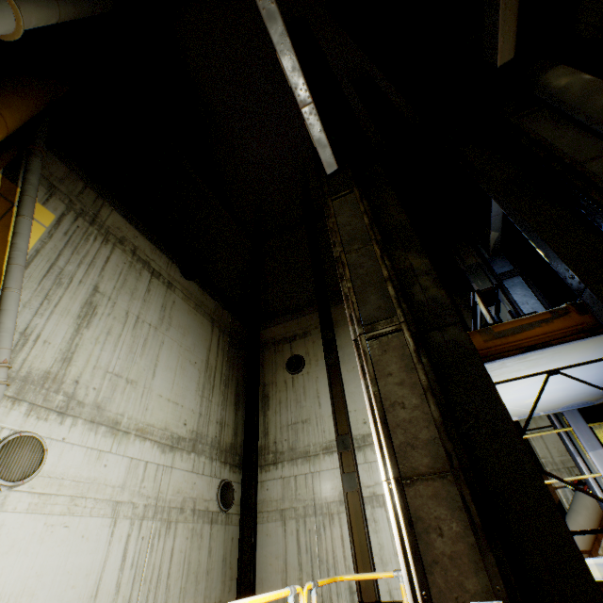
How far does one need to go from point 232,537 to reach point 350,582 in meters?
3.45

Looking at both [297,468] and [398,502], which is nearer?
[398,502]

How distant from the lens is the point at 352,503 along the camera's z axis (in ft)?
27.5

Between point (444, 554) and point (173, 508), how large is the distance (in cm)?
720

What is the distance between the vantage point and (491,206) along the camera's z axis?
22.4 feet

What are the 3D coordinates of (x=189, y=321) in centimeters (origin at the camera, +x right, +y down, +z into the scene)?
(-374, 68, 1010)

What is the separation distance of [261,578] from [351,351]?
7.09 m

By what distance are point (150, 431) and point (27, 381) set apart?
2.89m

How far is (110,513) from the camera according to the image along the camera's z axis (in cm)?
595

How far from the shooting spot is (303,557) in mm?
8180

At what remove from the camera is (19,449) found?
16.2 feet

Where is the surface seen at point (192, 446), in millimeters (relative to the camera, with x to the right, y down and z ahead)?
(-3051, 4055, 8453)

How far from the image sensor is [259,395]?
1176cm

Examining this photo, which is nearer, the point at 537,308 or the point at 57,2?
the point at 57,2

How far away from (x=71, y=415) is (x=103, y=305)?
256 centimetres

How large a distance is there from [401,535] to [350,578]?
3.93 m

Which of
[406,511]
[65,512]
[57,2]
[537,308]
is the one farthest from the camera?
[537,308]

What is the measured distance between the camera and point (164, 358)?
28.0 ft

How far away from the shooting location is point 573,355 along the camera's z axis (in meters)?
3.73

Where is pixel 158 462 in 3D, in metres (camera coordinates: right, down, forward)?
(-3.46, 3.89, 7.31)

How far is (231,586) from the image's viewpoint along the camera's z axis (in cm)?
810

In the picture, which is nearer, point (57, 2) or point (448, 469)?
point (448, 469)

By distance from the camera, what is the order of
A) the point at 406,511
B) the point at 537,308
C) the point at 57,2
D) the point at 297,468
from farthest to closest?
the point at 297,468 > the point at 537,308 > the point at 57,2 > the point at 406,511
